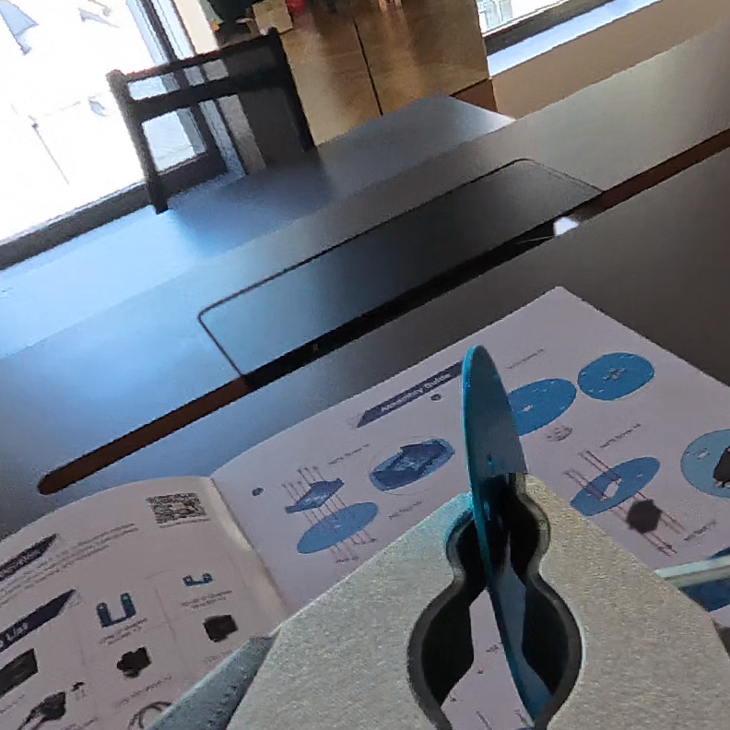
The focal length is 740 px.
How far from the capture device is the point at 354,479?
0.339 meters

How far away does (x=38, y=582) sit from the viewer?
0.320m

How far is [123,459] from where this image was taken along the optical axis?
0.414 meters

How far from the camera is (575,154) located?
556 millimetres

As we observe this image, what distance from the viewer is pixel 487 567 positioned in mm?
120

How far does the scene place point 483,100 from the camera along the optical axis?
3258mm

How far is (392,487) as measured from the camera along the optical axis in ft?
1.076
